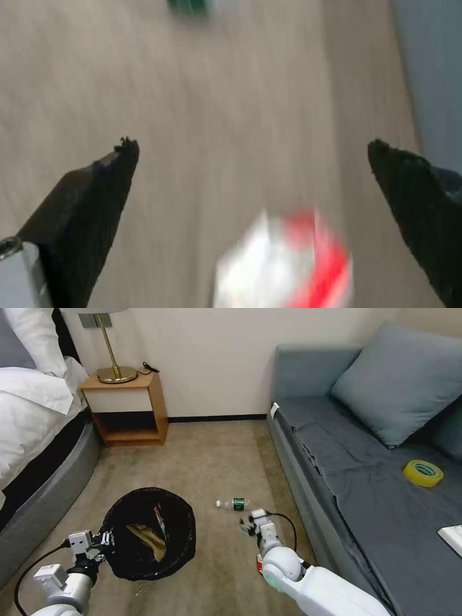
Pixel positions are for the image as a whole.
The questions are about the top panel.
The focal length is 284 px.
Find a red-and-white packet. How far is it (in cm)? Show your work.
Position in the image: (284, 280)
Edge pixels: (215, 272), (352, 272)
Apparent size = 352 - 215 = 137 px
True size ~ 14.0 cm
Distance from the camera = focal length * true size / apparent size = 284 * 14.0 / 137 = 29.0 cm
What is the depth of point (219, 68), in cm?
36.1
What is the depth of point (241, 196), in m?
0.315
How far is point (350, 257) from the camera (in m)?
0.310
